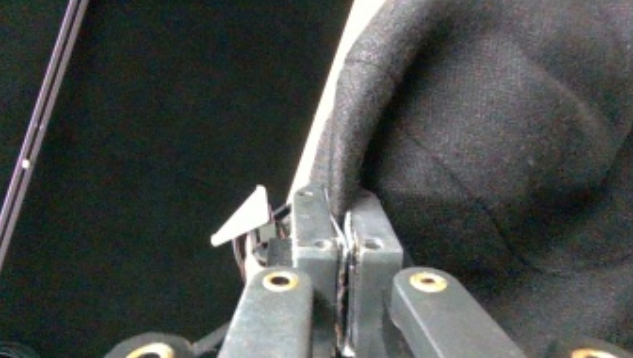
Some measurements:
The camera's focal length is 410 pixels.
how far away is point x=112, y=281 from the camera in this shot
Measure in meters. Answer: 1.199
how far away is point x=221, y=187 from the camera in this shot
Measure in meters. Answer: 1.275
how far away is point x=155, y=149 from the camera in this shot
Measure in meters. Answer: 1.162
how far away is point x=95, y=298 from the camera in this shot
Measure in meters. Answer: 1.189
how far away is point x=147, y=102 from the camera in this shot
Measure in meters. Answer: 1.125
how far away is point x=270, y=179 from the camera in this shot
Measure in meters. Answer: 1.343
